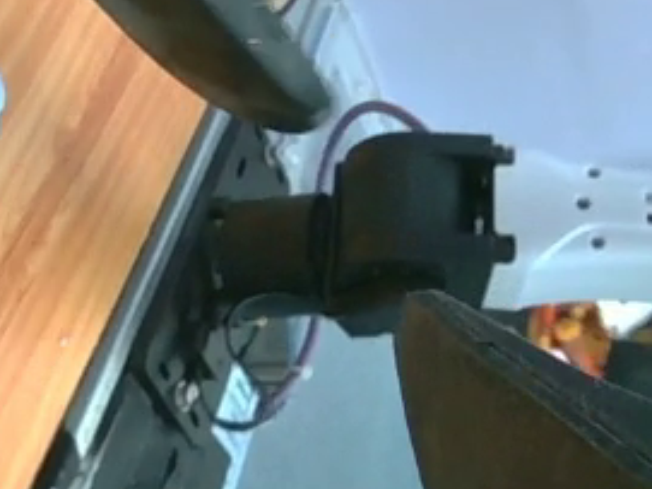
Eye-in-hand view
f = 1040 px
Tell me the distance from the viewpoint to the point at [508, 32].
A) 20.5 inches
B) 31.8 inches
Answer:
B
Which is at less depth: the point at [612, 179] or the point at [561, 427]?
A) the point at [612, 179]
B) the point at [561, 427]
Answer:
B
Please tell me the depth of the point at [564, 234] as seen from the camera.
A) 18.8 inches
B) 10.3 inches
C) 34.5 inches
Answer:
A
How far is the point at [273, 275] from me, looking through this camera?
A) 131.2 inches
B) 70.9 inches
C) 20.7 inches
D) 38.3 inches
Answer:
C
